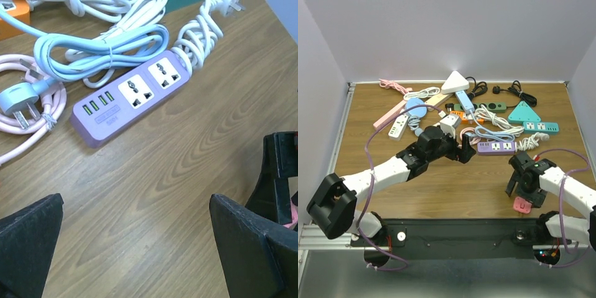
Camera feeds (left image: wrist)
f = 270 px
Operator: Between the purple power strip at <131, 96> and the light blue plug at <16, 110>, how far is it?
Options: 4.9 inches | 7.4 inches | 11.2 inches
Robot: 4.9 inches
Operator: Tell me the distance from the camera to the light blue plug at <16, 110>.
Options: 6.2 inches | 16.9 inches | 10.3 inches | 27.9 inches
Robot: 10.3 inches
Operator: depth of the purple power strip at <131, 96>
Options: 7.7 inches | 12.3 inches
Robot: 12.3 inches
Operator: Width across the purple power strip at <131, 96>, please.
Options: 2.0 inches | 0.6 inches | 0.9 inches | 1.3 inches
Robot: 2.0 inches
